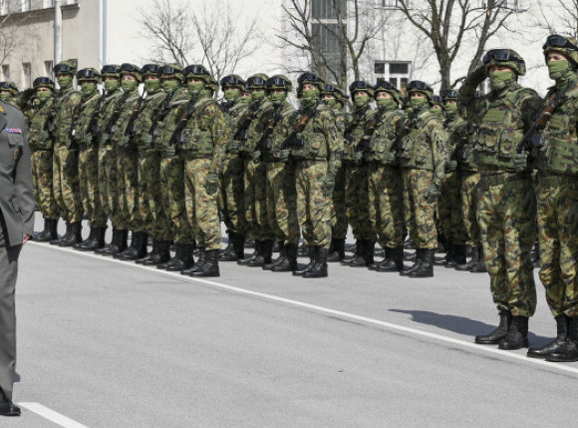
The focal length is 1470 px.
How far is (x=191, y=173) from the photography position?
641 inches

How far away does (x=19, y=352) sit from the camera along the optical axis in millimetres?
10431

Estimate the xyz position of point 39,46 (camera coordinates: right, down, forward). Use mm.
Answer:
(-8570, -5749, 50296)

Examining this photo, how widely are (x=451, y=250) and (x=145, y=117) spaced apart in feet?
13.7

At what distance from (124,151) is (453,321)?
642 centimetres

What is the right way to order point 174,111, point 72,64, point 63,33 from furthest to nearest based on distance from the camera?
point 63,33
point 72,64
point 174,111

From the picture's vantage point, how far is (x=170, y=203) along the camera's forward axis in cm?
1678

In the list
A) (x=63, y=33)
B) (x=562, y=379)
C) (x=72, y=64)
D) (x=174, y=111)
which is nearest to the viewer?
(x=562, y=379)

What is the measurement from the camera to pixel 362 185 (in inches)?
721

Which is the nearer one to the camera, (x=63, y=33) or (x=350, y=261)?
(x=350, y=261)

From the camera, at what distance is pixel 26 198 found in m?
8.52

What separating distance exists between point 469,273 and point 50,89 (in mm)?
6874

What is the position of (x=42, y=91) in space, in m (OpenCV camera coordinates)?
(-3.48, -1.73, 20.70)

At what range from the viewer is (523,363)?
10647 mm

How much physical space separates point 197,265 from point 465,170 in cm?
369

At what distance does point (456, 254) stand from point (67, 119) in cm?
547

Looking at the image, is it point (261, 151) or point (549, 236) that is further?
point (261, 151)

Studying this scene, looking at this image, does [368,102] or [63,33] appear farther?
[63,33]

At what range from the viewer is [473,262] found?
17797 mm

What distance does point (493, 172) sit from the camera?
1123 cm

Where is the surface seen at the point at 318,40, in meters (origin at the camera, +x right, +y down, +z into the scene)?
(0.98, -5.75, 48.90)

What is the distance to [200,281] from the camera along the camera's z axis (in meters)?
15.7

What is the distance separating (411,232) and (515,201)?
239 inches
